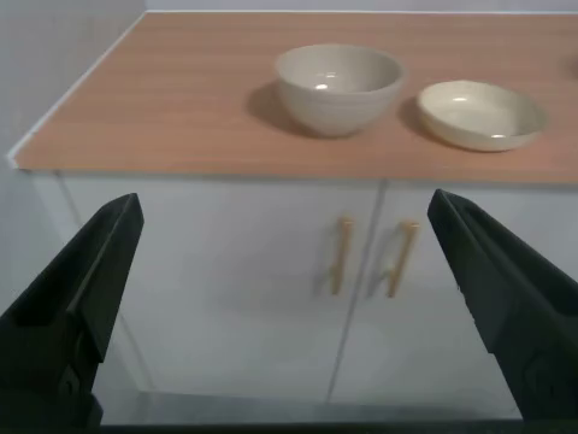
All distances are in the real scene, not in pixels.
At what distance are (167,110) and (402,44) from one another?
43.4cm

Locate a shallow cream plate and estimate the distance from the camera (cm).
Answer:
(482, 113), 49.8 cm

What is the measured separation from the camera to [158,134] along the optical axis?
427 millimetres

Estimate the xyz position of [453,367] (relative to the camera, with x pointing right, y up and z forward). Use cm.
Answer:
(29.2, -26.8, 71.7)

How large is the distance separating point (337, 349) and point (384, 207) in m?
0.327

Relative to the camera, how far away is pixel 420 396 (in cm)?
80.8

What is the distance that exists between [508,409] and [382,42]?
30.27 inches

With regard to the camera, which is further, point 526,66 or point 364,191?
point 526,66

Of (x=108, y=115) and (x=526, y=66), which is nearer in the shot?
(x=108, y=115)

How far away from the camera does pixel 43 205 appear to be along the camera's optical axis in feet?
1.443

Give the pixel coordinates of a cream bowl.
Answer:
(338, 86)

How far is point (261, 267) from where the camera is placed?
52.1cm

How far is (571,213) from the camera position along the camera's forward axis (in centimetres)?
46.4

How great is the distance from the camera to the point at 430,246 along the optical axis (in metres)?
0.498

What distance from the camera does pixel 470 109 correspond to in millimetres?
502

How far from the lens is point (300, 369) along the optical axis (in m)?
0.734

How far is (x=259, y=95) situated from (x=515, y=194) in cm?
32.6

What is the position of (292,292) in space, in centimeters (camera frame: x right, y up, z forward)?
(0.3, -10.7, 56.0)
